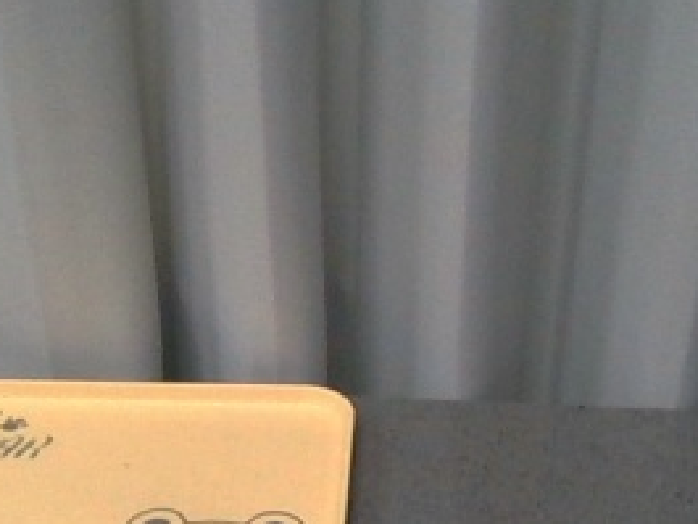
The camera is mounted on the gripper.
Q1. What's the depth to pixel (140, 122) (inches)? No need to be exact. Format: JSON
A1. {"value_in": 26}

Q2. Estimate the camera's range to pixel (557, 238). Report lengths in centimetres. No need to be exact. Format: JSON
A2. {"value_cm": 69}

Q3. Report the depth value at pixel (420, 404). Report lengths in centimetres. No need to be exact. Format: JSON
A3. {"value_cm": 70}

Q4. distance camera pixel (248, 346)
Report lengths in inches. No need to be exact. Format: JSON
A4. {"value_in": 27}

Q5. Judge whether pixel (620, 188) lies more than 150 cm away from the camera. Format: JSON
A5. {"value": false}

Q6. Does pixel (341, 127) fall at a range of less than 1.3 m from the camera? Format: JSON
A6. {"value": true}

